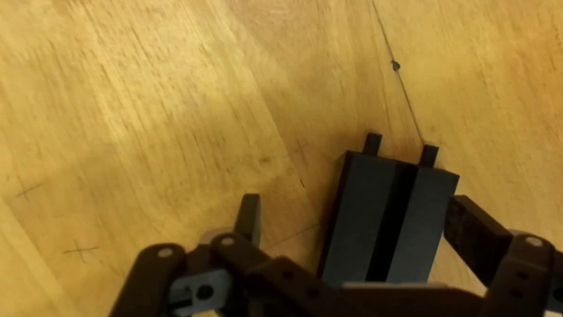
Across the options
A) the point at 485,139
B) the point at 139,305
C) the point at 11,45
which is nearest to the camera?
the point at 139,305

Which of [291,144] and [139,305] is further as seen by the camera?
[291,144]

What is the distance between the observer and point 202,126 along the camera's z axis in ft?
0.641

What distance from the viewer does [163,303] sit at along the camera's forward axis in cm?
8.8

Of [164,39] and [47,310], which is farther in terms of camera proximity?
[47,310]

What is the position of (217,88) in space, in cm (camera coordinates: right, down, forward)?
(-3.5, -3.9, 19.2)

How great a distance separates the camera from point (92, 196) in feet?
0.652

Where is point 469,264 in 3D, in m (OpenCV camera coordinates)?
(0.075, 0.043, 0.138)

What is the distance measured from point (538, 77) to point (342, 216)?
0.141m

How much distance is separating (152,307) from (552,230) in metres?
0.246

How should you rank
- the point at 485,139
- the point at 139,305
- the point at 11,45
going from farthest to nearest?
the point at 485,139, the point at 11,45, the point at 139,305

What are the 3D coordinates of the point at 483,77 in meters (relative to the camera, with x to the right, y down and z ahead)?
(0.117, -0.047, 0.200)

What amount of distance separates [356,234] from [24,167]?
0.614ft

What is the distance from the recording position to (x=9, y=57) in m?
0.184

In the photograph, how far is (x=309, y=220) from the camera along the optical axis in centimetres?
21.0

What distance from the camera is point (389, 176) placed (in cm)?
19.4

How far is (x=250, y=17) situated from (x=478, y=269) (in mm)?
159

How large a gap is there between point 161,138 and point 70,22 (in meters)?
0.073

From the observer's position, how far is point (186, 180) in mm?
200

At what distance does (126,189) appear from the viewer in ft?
0.653

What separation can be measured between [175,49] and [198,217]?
0.095m

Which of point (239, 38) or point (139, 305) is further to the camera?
point (239, 38)

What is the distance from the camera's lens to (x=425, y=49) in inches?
7.67
